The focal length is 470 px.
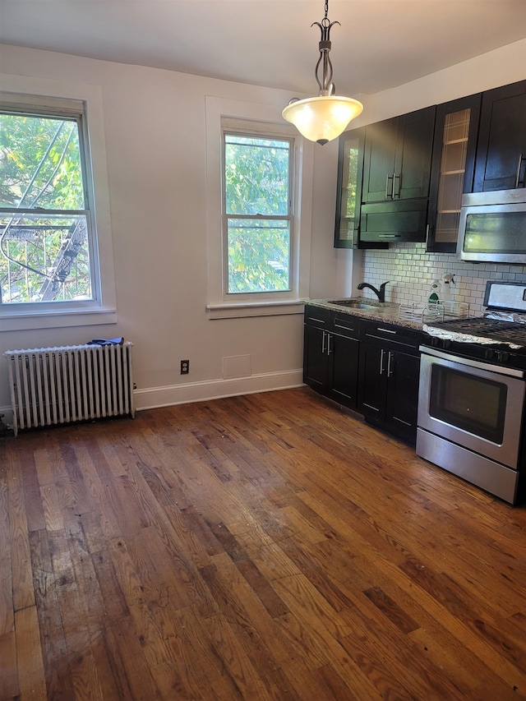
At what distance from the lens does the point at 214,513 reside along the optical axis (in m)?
2.56

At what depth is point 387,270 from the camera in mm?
4340

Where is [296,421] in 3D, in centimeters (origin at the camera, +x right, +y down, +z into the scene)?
(27, 58, 387)

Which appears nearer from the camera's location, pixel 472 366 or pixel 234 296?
pixel 472 366

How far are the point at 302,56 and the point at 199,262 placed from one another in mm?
1720

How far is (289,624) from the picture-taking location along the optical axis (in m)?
1.80

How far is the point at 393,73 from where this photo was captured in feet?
12.0

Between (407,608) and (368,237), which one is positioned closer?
(407,608)

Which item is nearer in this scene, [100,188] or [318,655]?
[318,655]

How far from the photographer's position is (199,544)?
90.4 inches

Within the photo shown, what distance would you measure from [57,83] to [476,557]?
3963 mm

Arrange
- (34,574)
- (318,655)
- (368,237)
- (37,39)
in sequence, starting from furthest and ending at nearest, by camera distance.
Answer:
1. (368,237)
2. (37,39)
3. (34,574)
4. (318,655)

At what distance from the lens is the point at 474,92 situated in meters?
3.34

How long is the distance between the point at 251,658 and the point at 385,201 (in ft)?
10.9

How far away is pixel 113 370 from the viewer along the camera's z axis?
3.73 m

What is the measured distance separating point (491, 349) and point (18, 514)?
2715 mm

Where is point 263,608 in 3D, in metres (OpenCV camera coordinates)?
(0.00, 1.03, 1.89)

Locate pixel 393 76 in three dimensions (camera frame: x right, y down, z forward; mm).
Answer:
(1032, -2168, 3750)

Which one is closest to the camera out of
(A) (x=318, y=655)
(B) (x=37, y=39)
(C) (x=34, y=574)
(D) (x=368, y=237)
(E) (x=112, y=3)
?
(A) (x=318, y=655)

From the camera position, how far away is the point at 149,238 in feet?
12.6

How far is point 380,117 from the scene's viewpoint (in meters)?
4.20

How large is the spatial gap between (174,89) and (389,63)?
164cm

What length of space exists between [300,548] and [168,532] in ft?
2.19
